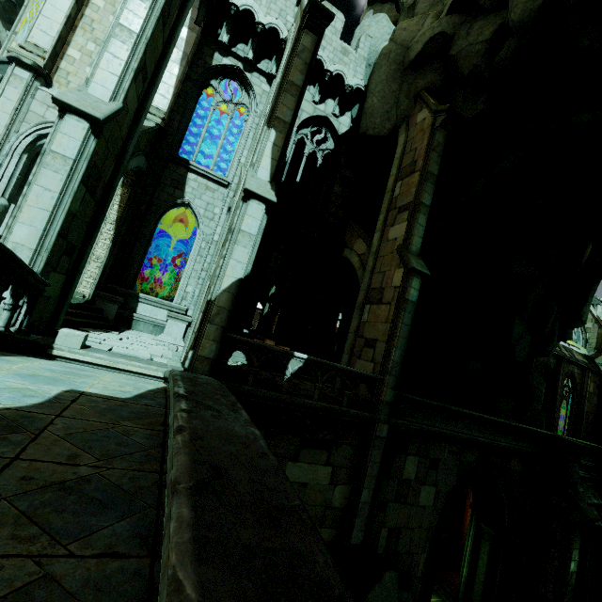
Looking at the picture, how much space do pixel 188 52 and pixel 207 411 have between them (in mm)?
15910

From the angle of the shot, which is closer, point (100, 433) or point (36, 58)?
point (100, 433)

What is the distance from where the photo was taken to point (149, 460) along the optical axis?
2.40 metres

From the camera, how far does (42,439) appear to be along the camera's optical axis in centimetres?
225

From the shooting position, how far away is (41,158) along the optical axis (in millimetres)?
6449

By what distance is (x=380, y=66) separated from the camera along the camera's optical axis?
14398 mm

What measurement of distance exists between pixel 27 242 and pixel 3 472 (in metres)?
6.22

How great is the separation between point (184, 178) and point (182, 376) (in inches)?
451

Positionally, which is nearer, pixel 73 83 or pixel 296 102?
pixel 296 102

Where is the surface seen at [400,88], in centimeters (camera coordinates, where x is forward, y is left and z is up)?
(1366, -450, 963)

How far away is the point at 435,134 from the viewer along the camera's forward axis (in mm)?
11445

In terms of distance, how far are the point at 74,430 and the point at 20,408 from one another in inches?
22.2

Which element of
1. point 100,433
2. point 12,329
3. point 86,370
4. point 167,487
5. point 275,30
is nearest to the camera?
point 167,487

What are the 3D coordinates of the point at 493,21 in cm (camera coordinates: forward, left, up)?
(1139, -728, 1059)

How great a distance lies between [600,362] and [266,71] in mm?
31254

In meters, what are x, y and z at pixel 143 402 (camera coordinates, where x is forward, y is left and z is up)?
(3.75, 1.96, -1.26)

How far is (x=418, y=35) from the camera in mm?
13703

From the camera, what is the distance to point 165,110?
12.5 metres

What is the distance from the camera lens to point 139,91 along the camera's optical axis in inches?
337

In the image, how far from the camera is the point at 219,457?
2.10m

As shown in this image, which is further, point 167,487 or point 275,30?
point 275,30

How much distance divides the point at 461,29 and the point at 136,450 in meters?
17.3

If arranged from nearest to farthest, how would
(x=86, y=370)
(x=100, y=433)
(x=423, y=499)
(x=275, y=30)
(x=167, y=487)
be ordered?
(x=167, y=487) → (x=100, y=433) → (x=86, y=370) → (x=423, y=499) → (x=275, y=30)
